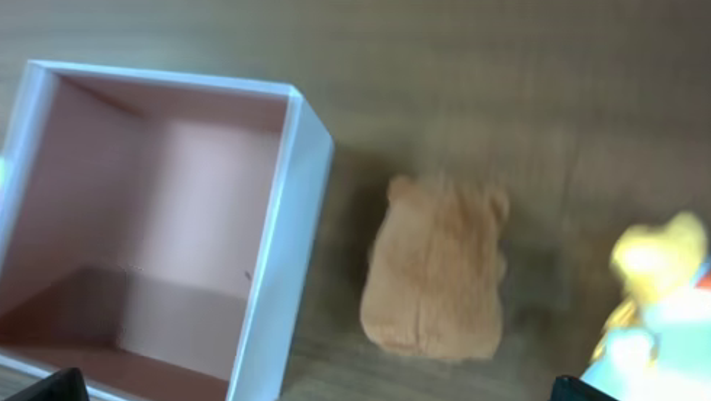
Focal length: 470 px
[request] Depth comparison between point (208, 143) and point (272, 327): which is farther?
[reply] point (208, 143)
[request] Which is at less depth: point (179, 254) or point (3, 233)?
[reply] point (3, 233)
[request] How far away from the viewer does point (55, 205) sit? Measure in inches.
[reply] 12.8 inches
[request] camera to point (328, 231) distance pls
Measure in inches.
[reply] 13.0 inches
